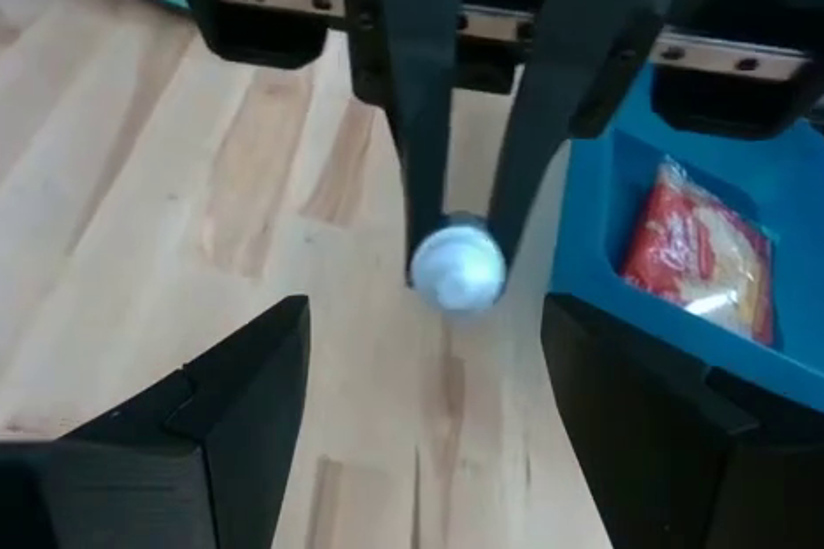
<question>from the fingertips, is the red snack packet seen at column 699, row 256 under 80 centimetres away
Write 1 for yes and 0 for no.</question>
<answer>1</answer>
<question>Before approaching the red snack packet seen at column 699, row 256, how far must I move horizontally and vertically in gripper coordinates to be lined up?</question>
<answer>19.4 centimetres right, 9.2 centimetres down</answer>
